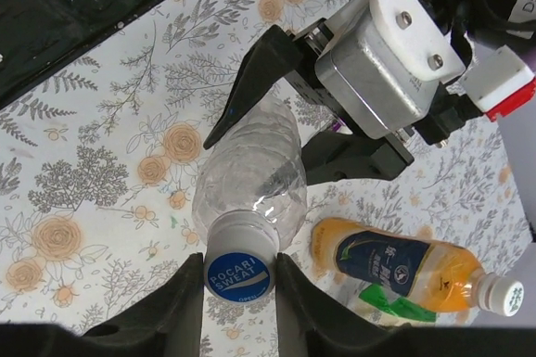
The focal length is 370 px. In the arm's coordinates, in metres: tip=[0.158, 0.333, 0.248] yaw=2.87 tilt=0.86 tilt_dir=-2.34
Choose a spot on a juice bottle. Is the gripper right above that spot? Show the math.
Juice bottle: pixel (439, 275)
Spot straight below the gripper: (240, 262)
Error right in the image ≈ 0.221 m
Error up in the image ≈ -0.054 m
Image right, in the arm's axes = (cos(yaw), sin(yaw)) = (cos(2.87), sin(2.87)) = (-0.963, 0.268)
Image up, in the arm's axes = (-sin(yaw), cos(yaw)) = (-0.268, -0.963)
Move = error right · image right + error up · image up = 0.221 · (-0.963, 0.268) + (-0.054) · (-0.268, -0.963) = (-0.198, 0.111) m
New position = tip + move = (0.158, 0.333) + (-0.198, 0.111) = (-0.040, 0.444) m
Length of the move = √((-0.198)² + 0.111²) = 0.227 m
Lined up (within 0.02 m)? 0.227 ≥ 0.02, so no
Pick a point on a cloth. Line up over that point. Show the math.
Cloth: pixel (71, 187)
Spot straight below the gripper: (240, 262)
Error right in the image ≈ -0.049 m
Error up in the image ≈ 0.019 m
Image right, in the arm's axes = (cos(yaw), sin(yaw)) = (cos(2.87), sin(2.87)) = (-0.963, 0.268)
Image up, in the arm's axes = (-sin(yaw), cos(yaw)) = (-0.268, -0.963)
Move = error right · image right + error up · image up = -0.049 · (-0.963, 0.268) + 0.019 · (-0.268, -0.963) = (0.042, -0.031) m
New position = tip + move = (0.158, 0.333) + (0.042, -0.031) = (0.200, 0.302) m
Length of the move = √(0.042² + (-0.031)²) = 0.052 m
Lined up already (within 0.02 m)? 0.052 ≥ 0.02, so no
